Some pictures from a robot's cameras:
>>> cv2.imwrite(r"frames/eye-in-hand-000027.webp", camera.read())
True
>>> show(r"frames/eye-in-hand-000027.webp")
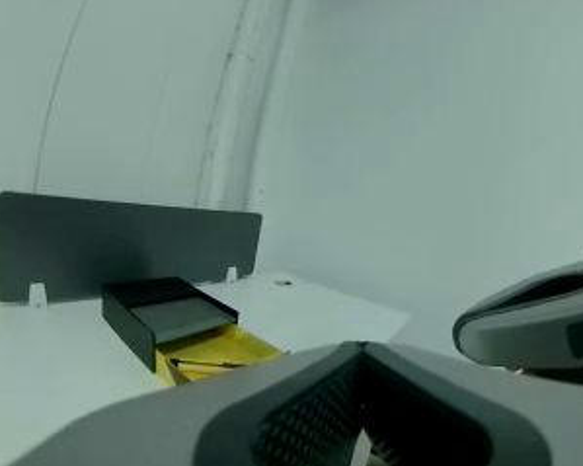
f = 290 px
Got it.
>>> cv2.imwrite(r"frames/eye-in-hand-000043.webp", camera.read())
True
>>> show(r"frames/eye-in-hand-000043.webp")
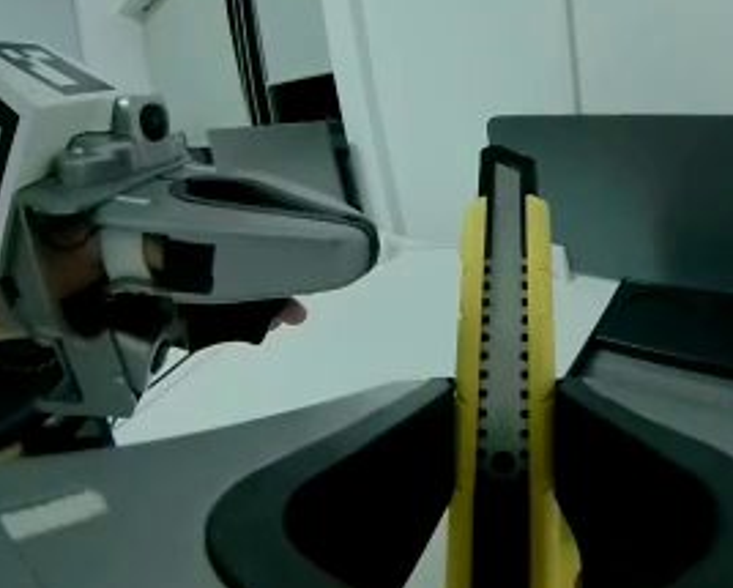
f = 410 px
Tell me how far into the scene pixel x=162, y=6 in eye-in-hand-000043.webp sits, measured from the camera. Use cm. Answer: 195.6
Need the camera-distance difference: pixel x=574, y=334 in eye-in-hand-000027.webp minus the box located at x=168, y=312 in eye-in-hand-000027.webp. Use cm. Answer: -53.0
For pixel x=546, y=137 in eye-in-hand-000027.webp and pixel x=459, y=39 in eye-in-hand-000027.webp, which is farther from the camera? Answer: pixel x=459, y=39 in eye-in-hand-000027.webp
